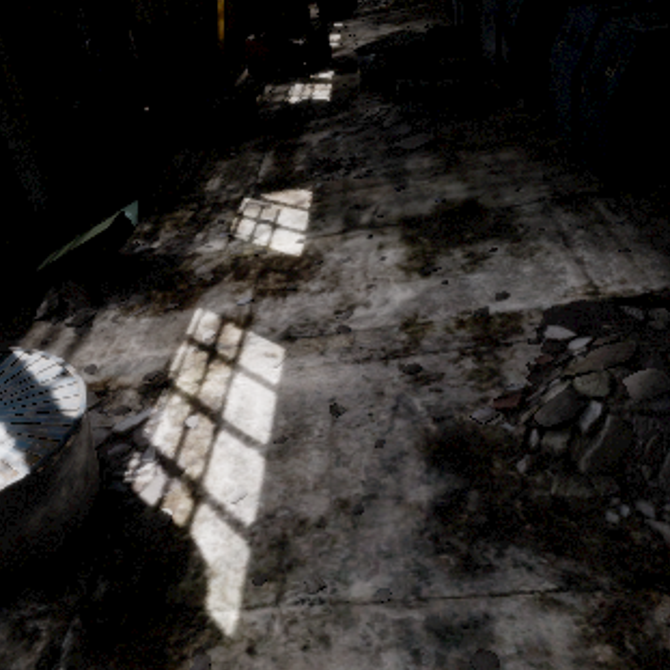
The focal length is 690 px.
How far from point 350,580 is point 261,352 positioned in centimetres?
315

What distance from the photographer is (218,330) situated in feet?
25.4

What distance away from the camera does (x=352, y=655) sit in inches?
159

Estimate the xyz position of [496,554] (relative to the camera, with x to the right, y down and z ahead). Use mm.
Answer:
(999, 1398, 4530)

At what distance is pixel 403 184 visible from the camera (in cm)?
1091

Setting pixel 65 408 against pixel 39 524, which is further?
pixel 65 408

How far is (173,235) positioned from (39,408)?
602cm

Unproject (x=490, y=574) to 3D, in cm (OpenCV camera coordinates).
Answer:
(93, 148, 441)

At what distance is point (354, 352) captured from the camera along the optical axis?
271 inches

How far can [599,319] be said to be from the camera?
669 cm

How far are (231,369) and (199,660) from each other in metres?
3.31

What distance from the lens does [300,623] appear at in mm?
4274

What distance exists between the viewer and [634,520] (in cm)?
462

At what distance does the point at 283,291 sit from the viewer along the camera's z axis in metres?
8.34

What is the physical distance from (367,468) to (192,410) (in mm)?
1945

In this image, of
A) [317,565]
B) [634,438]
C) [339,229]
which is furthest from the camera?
[339,229]

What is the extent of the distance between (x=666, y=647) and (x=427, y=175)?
8.32 metres

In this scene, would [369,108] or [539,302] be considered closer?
[539,302]

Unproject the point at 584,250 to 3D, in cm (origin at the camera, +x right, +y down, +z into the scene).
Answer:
(271, -93, 794)

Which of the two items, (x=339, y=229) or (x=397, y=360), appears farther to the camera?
(x=339, y=229)

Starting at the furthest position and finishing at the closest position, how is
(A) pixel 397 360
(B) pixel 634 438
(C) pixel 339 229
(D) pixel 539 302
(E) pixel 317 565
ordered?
(C) pixel 339 229 > (D) pixel 539 302 > (A) pixel 397 360 > (B) pixel 634 438 > (E) pixel 317 565

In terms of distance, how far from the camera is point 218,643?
4226mm

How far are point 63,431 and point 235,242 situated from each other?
18.3 ft
